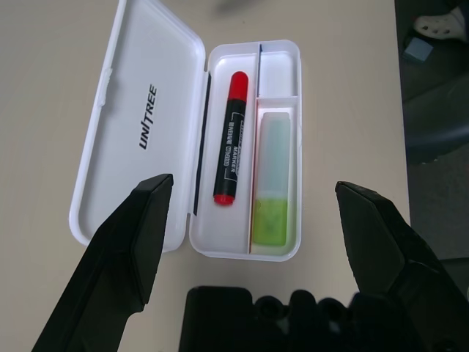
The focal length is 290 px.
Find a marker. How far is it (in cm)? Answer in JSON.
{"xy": [230, 147], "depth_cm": 24.3}
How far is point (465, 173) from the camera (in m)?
0.895
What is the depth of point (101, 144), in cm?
18.9
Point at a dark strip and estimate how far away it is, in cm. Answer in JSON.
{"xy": [206, 109], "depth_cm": 27.1}
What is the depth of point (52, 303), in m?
0.246
